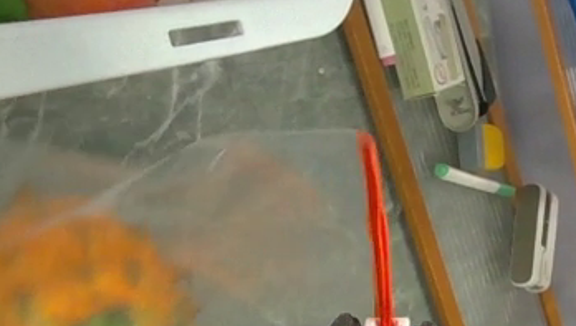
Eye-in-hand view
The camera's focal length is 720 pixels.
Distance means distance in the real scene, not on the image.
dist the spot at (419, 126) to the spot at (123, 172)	28.1 centimetres
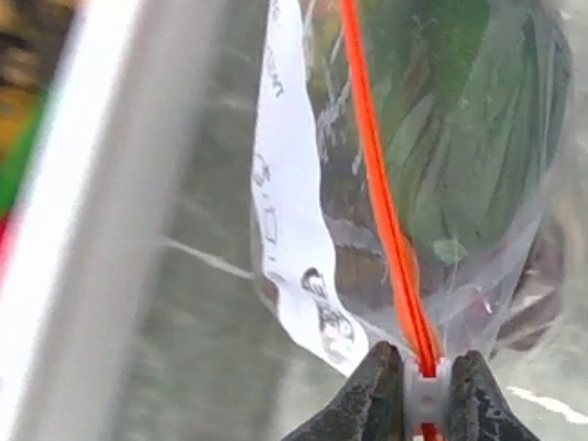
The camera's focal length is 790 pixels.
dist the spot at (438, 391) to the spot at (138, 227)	33.6 centimetres
